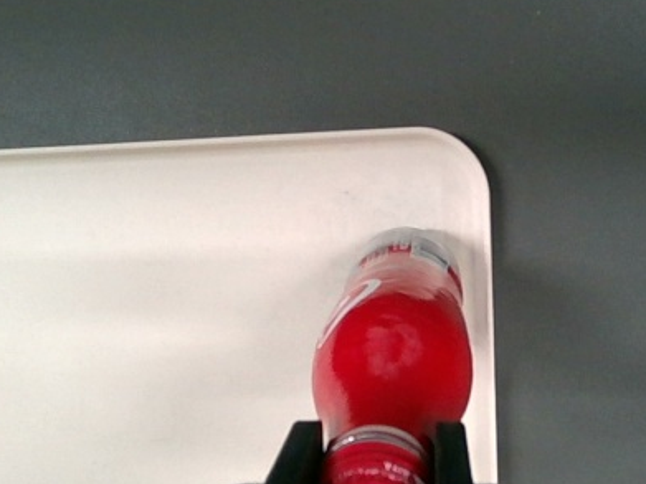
Find the depth of the coke bottle near (389,362).
A) 17 cm B) 4 cm C) 8 cm
A)

Is the camera closer to pixel (625,286) than to the cream-white tray near (103,337)?
A) No B) Yes
B)

Checking: how far is pixel (131,103) from my camera right now?
A) 22 cm B) 35 cm C) 14 cm
B)

Could you estimate how far pixel (564,481) is from the camera?
A) 51 cm B) 84 cm C) 31 cm
C)

Next: pixel (123,212) or pixel (635,12), which is closer to the camera?
A) pixel (635,12) B) pixel (123,212)
A)

